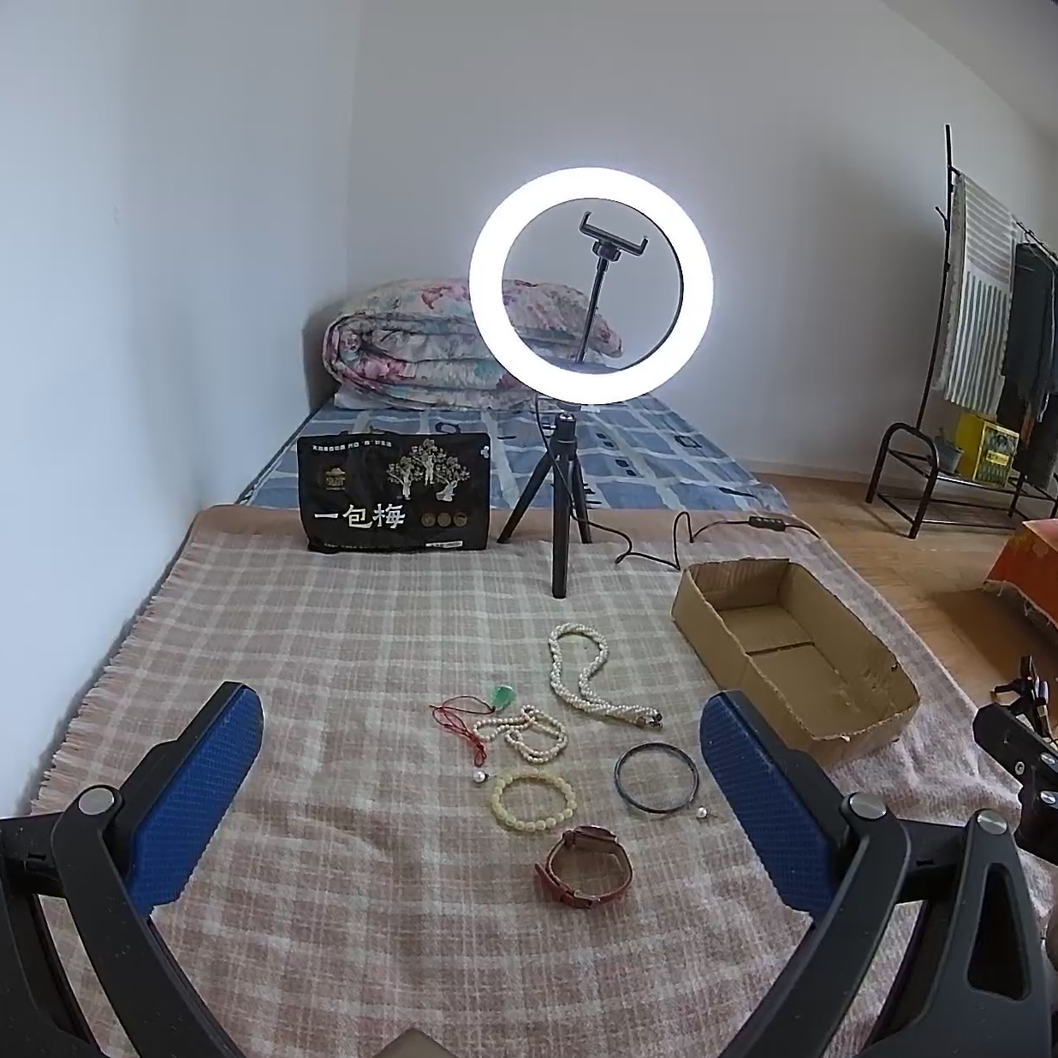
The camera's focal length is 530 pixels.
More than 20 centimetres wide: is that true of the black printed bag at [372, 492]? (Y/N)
N
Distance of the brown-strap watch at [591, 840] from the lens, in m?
0.306
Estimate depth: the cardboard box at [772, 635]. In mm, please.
511
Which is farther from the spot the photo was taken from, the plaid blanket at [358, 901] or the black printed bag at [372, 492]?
black printed bag
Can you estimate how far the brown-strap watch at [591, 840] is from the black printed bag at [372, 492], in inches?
17.9
